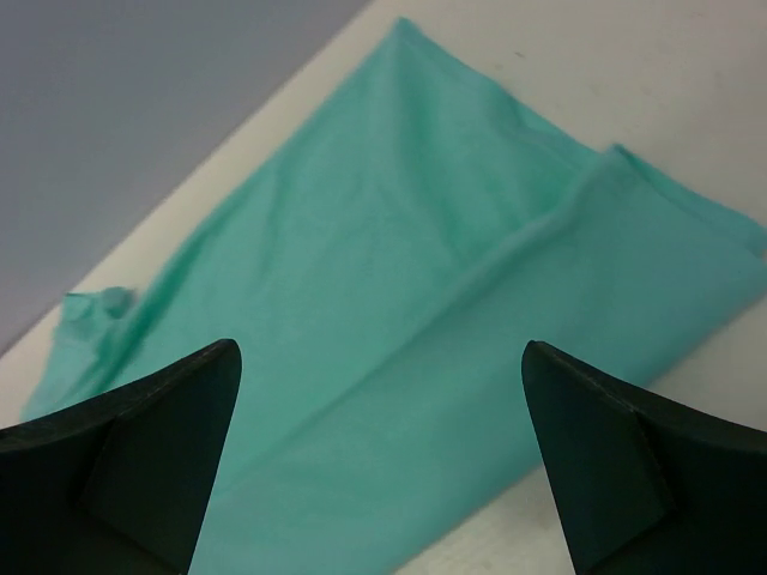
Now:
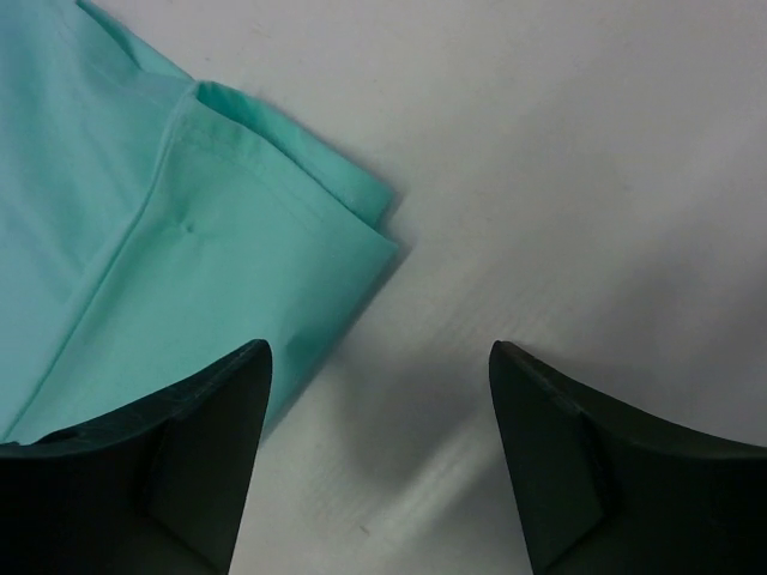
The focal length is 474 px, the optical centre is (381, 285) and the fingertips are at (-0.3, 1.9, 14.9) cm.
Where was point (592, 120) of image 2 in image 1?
out of view
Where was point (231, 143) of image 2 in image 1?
[628, 188]
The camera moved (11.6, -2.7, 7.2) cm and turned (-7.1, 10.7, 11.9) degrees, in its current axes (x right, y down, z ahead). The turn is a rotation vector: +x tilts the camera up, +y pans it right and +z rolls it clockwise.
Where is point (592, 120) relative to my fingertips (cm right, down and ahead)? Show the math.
Match in image 1: out of view, so can't triangulate
Depth by eye ≈ 14.7 cm
Right of the camera = (x - centre x) · depth / focal length = (592 - 381) · 14.7 / 474 = 6.5 cm
Down from the camera = (y - centre y) · depth / focal length = (120 - 285) · 14.7 / 474 = -5.1 cm
Offset = (right, down, depth) - fingertips = (6.5, -5.1, 14.7) - (-0.3, 1.9, 14.9) = (6.8, -7.0, -0.2) cm
Between the fingers? no
